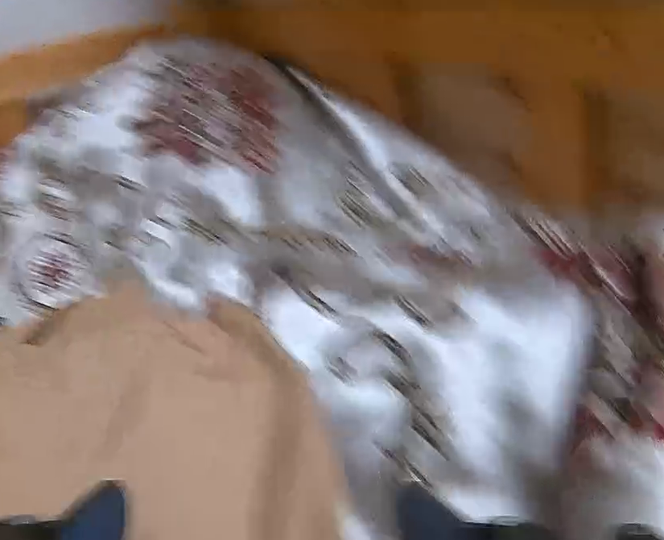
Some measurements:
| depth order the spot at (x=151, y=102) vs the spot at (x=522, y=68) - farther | spot at (x=151, y=102) |
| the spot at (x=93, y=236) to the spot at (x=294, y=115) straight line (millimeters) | 217 |
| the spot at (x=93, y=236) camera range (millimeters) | 452 |
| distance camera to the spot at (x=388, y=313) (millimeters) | 279 |
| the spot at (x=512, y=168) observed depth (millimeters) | 445 |
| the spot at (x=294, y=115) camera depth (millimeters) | 552 |
